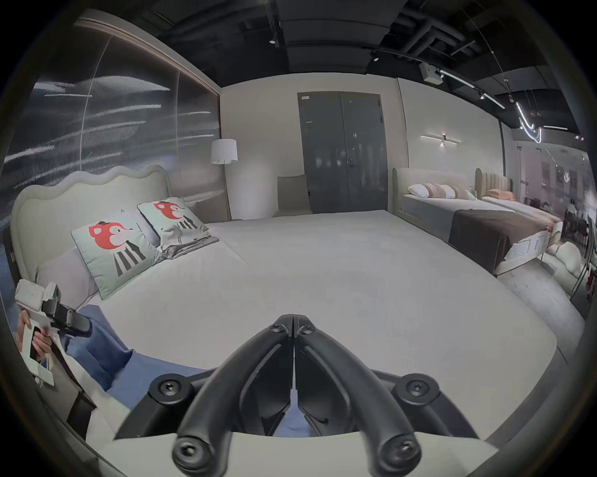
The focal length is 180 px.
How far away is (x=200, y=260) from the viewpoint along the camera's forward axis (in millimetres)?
705

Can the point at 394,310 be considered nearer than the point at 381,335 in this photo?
No

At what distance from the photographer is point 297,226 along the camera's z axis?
3.521 feet

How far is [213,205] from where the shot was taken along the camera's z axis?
2392mm

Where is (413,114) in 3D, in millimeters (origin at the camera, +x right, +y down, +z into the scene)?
(2070, -2256, 2212)

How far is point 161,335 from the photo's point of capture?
30.0 cm

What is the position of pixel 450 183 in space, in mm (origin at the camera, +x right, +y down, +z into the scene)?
(2794, -1022, 2349)

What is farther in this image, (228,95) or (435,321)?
(228,95)

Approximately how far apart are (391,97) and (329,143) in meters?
1.545

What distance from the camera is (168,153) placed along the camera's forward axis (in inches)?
54.50

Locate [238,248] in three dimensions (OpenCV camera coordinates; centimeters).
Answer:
(-28.6, 4.5, 81.0)

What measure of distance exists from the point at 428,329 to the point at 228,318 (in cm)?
45.3

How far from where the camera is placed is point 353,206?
2.900 meters

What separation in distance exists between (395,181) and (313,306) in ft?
9.583

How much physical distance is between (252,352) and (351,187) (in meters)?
3.017

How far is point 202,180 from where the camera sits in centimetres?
210.6

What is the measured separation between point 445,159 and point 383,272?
359.4cm

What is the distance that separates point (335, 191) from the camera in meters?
2.829

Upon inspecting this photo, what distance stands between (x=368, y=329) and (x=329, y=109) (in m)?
3.102

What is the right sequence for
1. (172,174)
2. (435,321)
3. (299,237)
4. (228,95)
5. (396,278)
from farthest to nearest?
(228,95)
(172,174)
(299,237)
(396,278)
(435,321)

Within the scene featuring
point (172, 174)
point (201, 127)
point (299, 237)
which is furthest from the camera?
point (201, 127)

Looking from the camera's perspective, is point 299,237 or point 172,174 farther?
point 172,174

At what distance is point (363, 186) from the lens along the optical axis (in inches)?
109.15
